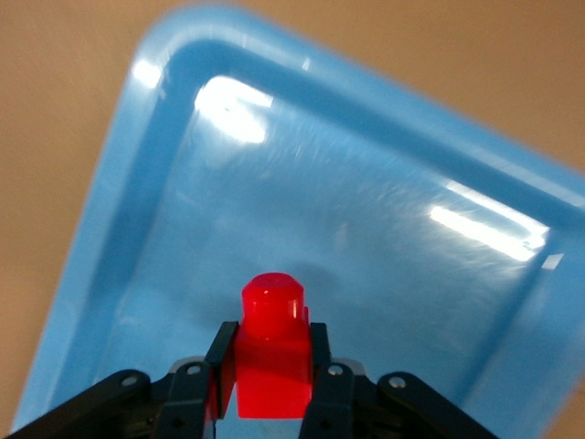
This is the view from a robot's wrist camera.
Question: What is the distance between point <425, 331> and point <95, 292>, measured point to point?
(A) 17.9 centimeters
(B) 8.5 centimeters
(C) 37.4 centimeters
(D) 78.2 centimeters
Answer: A

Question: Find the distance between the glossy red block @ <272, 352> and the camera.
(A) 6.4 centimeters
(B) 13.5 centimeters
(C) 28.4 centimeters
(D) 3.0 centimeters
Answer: B

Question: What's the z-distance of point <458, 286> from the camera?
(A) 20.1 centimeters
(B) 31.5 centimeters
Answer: A

